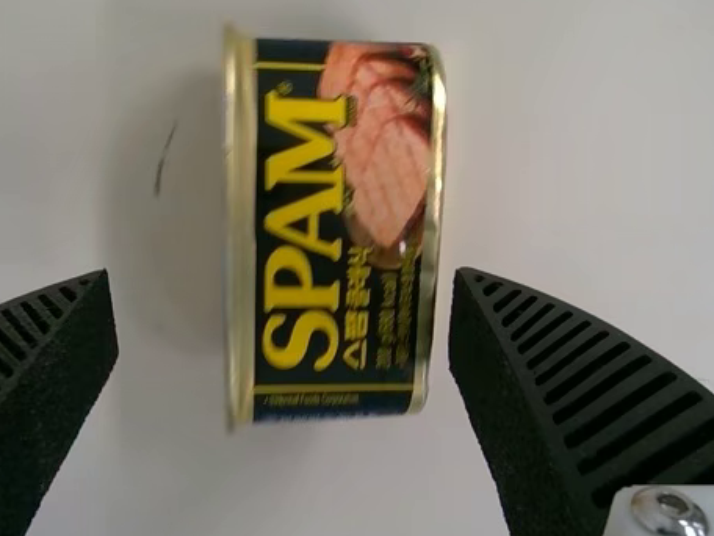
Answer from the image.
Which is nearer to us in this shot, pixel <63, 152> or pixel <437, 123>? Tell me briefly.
Of pixel <63, 152> and pixel <437, 123>, the lower depth value goes to pixel <437, 123>.
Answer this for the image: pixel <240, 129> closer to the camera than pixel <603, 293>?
Yes.
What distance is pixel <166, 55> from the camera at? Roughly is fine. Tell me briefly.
The camera is separated from pixel <166, 55> by 175 millimeters.
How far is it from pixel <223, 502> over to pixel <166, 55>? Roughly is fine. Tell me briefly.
In the real scene, pixel <223, 502> and pixel <166, 55> are separated by 147 millimeters, point to point.
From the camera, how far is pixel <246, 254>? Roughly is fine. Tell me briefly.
Pixel <246, 254> lies at roughly 133 millimeters from the camera.
